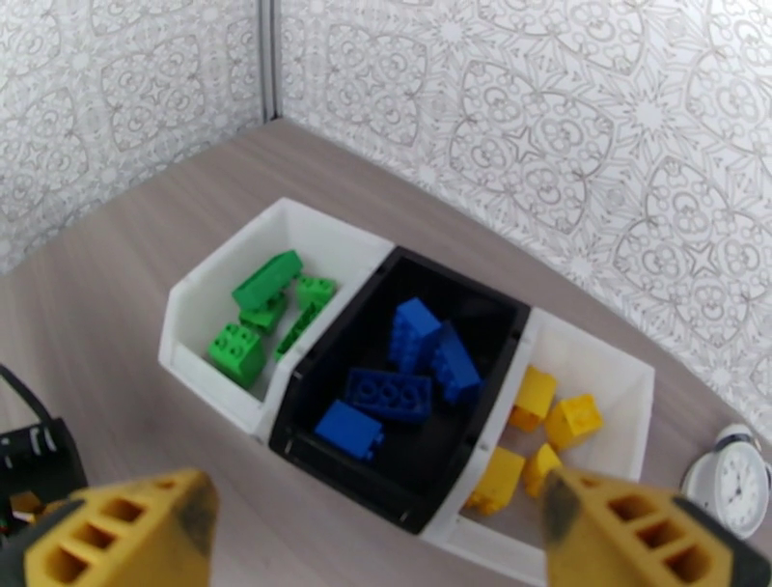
> If image x increased to the left instead, would the x of the yellow lego at column 497, row 486 minus the x of the square green lego at column 236, row 353 be positive or negative?
a. negative
b. positive
a. negative
> If the yellow lego at column 497, row 486 is towed to the right on screen, is it being pulled toward the blue lego at column 344, row 427?
a. yes
b. no
b. no
